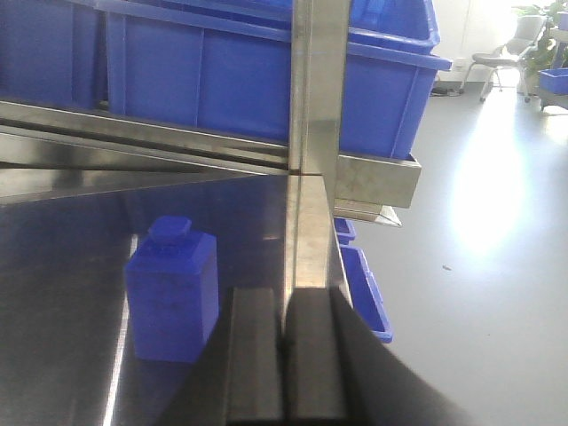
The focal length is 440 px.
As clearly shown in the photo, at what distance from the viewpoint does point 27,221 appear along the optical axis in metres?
0.447

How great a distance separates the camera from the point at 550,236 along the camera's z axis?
198.8 cm

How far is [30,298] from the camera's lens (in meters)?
0.333

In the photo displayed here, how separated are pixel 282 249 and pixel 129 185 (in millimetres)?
237

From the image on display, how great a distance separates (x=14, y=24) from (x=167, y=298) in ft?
1.804

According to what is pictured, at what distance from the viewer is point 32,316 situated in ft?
1.034

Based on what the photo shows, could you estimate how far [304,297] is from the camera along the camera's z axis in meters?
0.106

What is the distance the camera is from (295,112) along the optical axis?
552 millimetres

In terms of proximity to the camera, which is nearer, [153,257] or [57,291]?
[153,257]

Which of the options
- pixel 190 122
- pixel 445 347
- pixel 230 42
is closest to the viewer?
pixel 230 42

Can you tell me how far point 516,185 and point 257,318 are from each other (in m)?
2.733

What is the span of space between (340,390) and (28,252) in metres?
0.391

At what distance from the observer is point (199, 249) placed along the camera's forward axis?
0.871 ft

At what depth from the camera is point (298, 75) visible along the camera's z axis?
53.3 cm

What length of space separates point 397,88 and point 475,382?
3.223 ft

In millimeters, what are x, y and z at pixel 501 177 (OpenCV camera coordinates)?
(1282, -134, 2612)

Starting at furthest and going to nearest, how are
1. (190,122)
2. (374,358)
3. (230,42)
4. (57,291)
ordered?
(190,122)
(230,42)
(57,291)
(374,358)

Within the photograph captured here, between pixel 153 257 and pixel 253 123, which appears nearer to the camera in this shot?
pixel 153 257

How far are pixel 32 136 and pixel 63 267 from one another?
0.277 metres

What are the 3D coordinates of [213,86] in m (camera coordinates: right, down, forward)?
(-0.097, -0.156, 0.605)

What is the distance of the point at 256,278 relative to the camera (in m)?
0.353

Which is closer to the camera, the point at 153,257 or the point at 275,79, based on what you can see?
the point at 153,257

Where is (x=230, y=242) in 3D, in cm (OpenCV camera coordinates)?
(-4.9, 4.0, 40.6)
